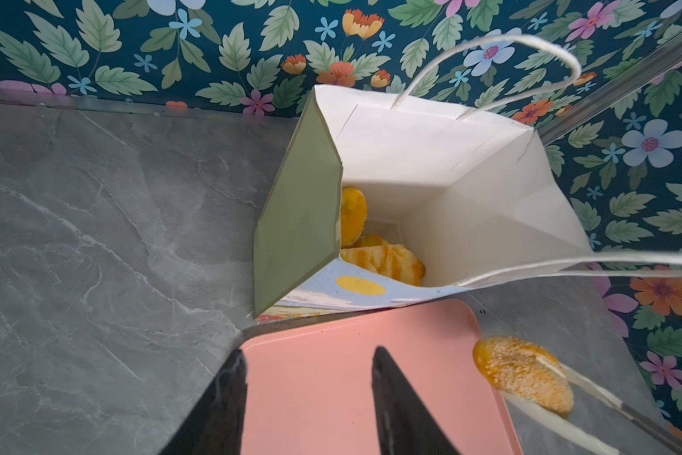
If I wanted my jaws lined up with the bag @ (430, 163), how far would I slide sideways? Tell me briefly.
About 12.8 centimeters right.
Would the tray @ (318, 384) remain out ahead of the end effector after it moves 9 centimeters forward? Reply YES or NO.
YES
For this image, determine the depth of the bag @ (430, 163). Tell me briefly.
Maybe 30.2 centimeters.
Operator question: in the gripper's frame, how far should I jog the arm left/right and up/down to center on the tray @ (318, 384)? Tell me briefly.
It's 1.2 centimeters right and 27.1 centimeters down.
